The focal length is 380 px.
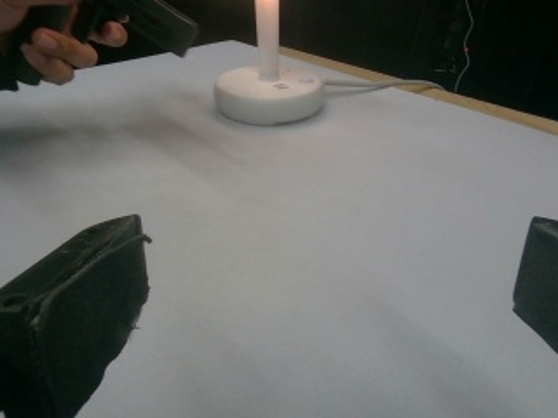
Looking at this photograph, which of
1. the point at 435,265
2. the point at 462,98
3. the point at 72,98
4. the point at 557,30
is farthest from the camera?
the point at 557,30

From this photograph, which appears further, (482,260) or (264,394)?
(482,260)

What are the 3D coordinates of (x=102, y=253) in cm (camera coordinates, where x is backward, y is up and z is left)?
(-7.3, -0.8, 3.4)

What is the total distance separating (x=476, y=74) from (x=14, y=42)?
1.942 metres

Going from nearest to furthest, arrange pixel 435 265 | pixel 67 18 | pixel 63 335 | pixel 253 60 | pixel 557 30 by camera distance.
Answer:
pixel 63 335 < pixel 435 265 < pixel 67 18 < pixel 253 60 < pixel 557 30

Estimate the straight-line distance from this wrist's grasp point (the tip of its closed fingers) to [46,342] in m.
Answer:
0.073

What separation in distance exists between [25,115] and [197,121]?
18.1 cm

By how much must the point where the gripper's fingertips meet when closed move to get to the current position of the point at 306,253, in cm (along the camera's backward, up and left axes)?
(-11.6, -2.0, -0.4)

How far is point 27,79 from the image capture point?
11.72 inches

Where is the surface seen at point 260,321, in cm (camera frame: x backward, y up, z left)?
(-18.8, -5.6, 0.9)

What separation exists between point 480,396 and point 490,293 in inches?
2.50

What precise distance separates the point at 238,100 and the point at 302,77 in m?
0.084

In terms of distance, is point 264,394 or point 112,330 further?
point 264,394

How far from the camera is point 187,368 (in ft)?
0.551

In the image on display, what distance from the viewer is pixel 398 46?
1.587m

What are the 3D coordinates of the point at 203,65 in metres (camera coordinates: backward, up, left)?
(-0.544, 0.206, 0.108)

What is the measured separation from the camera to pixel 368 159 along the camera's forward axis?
1.059ft

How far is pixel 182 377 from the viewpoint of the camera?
0.541ft

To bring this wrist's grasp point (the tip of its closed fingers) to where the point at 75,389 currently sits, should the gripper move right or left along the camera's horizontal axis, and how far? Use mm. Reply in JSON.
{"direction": "left", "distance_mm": 47}

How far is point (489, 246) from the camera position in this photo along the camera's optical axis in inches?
9.12

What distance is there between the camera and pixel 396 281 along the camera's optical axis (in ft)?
0.686

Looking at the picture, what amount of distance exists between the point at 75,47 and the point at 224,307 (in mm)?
231

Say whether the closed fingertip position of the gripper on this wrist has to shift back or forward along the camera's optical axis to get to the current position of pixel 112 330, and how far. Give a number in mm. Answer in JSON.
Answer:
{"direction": "back", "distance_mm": 36}

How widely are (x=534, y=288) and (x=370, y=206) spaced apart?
0.613 feet

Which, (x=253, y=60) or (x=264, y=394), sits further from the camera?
(x=253, y=60)

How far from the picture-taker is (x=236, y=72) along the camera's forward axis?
424mm

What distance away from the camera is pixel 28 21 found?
274 mm
